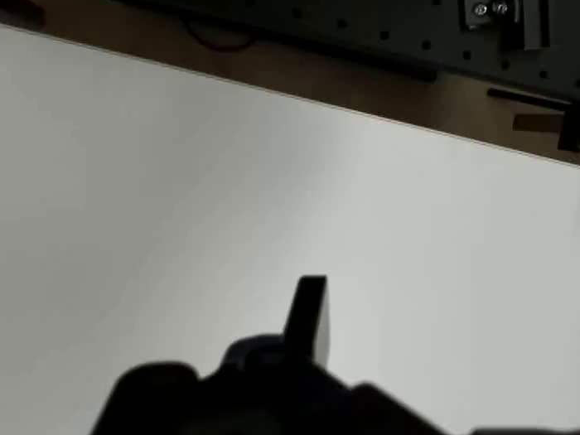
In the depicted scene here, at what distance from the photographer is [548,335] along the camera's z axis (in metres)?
0.51

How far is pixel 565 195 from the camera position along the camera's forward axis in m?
0.48

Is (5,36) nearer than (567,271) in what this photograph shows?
Yes

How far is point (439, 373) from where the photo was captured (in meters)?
0.51

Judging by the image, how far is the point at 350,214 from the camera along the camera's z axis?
0.47 m

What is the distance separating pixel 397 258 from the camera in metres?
0.48

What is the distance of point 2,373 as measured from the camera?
0.48 m

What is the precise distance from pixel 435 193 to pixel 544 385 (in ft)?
0.68

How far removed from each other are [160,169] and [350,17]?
17.5cm

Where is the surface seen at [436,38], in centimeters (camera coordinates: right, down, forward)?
(10.8, -13.3, 44.1)

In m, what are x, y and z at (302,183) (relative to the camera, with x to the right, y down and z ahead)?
(0.010, -0.026, 0.466)

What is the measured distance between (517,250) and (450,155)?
0.334 feet

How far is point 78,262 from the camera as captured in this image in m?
0.47

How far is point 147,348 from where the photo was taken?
0.48 metres

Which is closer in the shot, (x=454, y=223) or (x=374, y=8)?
(x=374, y=8)

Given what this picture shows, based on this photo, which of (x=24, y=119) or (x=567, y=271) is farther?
(x=567, y=271)

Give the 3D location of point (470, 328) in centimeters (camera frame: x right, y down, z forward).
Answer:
(15.3, 9.5, 49.9)

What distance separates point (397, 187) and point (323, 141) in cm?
6.9

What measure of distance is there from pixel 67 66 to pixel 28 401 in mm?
248

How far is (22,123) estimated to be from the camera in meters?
0.45

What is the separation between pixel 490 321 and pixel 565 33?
0.24 meters
